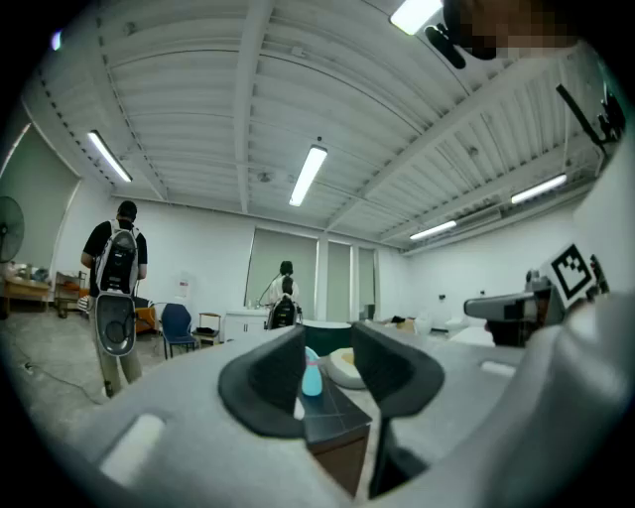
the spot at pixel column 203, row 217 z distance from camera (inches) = 104.5
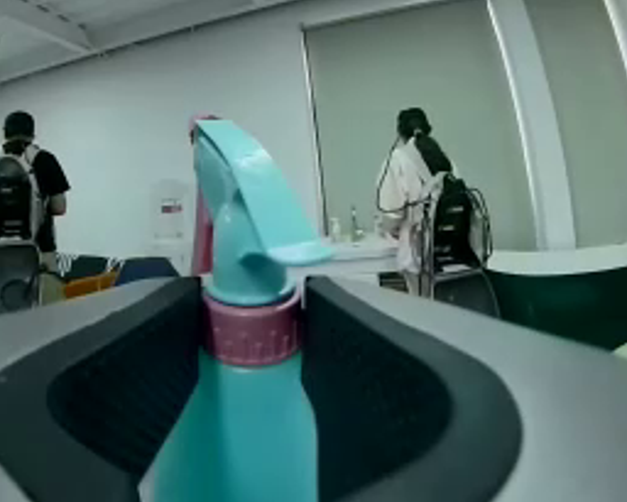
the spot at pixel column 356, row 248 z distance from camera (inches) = 94.2
